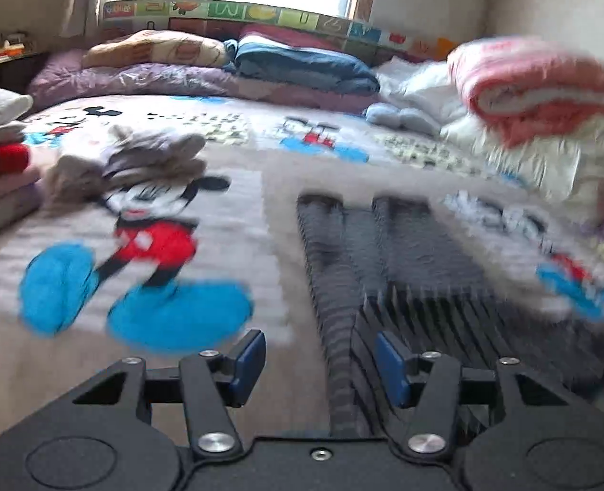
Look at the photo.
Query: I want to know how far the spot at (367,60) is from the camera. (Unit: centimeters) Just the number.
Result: 156.2
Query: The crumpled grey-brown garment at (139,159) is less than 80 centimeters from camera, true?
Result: Yes.
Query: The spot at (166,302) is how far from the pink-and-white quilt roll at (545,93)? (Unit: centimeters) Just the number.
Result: 104.4
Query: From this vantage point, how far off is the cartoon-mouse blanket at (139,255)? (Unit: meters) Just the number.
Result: 0.305
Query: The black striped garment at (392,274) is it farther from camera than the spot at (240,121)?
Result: No.
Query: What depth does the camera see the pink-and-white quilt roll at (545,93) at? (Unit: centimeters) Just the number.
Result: 76.0
